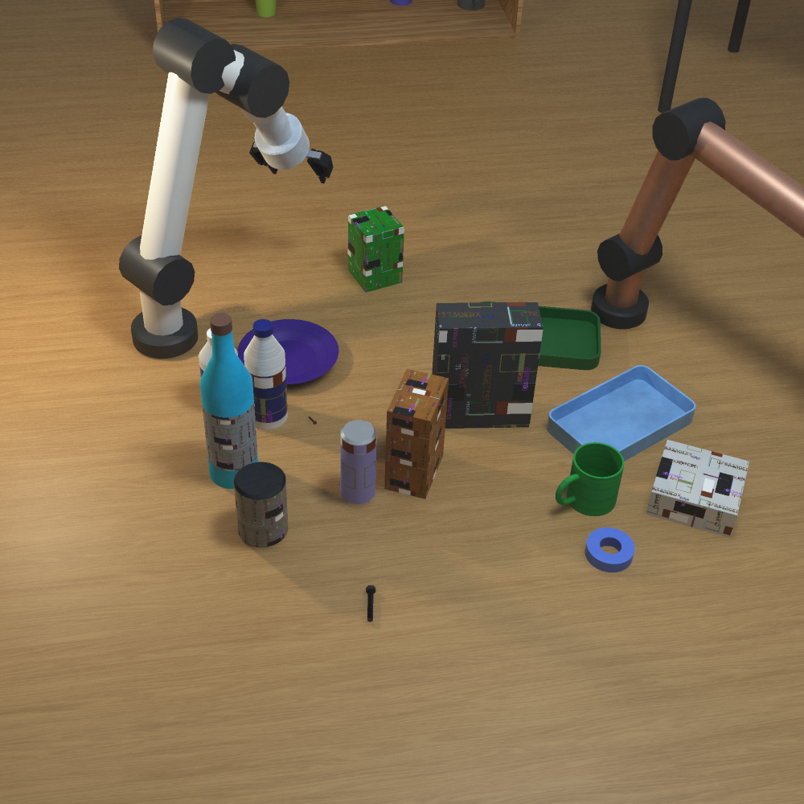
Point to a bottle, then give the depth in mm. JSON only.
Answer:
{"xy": [267, 376], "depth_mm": 1896}

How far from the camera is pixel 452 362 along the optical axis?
1.890 meters

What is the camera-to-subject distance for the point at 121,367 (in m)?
2.073

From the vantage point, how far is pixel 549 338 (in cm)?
216.0

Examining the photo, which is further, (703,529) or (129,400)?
(129,400)

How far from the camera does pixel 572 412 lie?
6.627 ft

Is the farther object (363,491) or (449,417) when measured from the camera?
(449,417)

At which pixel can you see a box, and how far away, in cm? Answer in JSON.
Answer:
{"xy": [375, 248], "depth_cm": 219.0}

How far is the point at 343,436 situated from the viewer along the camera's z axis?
1776 millimetres

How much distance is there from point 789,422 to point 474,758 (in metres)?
0.840

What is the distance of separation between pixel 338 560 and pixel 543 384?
51.7 cm

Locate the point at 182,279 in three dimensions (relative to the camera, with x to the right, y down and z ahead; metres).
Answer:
(-0.363, -0.202, 2.018)

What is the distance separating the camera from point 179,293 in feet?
6.665

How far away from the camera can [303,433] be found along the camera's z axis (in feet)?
6.457

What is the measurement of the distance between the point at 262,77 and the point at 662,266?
885 millimetres

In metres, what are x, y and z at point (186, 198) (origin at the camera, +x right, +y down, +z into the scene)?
(-0.345, -0.324, 1.954)

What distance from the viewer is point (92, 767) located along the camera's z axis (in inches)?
59.78

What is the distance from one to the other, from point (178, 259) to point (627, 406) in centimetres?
77.7

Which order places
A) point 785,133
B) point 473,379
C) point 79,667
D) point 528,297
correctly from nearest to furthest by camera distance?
point 79,667, point 473,379, point 528,297, point 785,133
